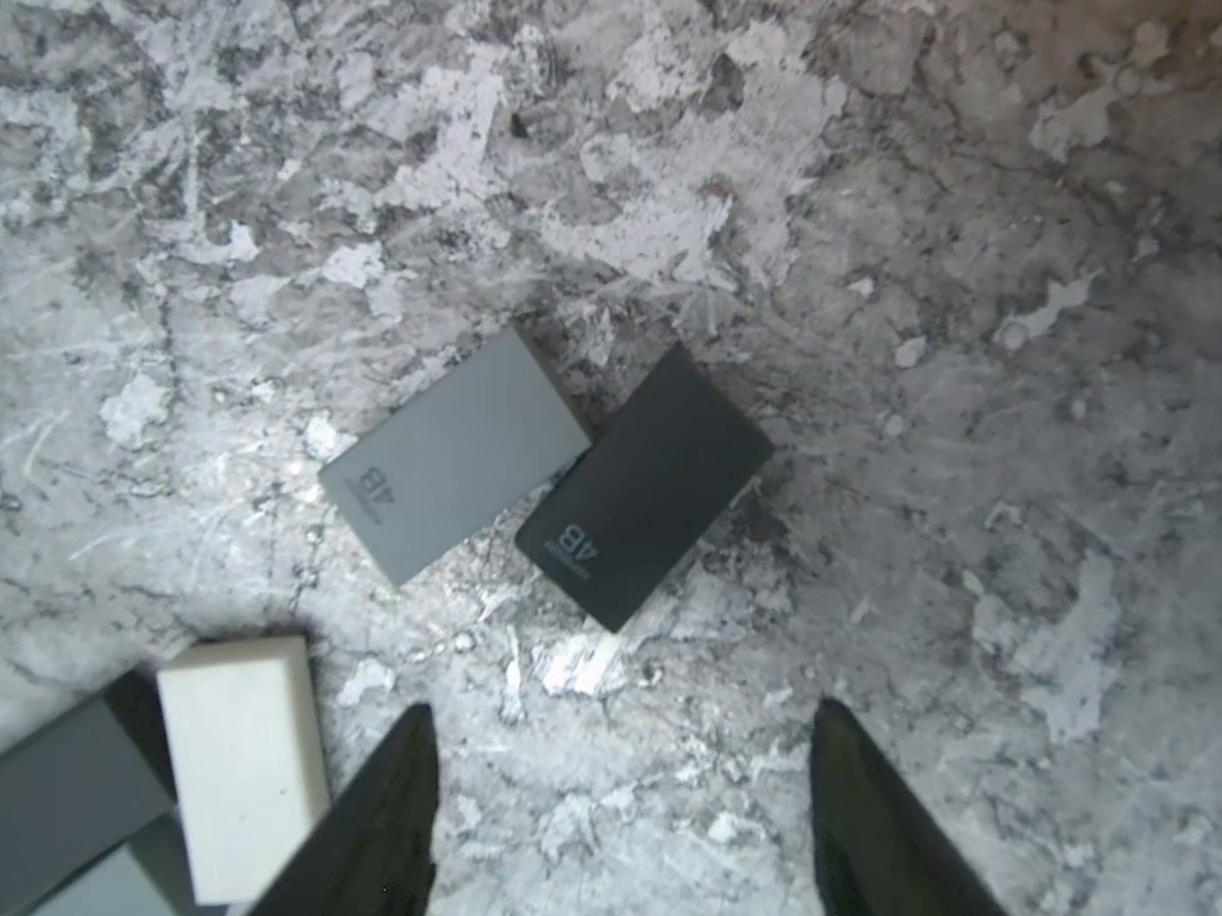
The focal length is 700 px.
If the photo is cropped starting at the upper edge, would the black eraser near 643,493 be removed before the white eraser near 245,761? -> yes
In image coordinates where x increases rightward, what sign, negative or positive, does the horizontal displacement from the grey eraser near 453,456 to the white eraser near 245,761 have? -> negative
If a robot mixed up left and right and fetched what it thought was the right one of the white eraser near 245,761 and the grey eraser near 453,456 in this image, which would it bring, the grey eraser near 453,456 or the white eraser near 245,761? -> the white eraser
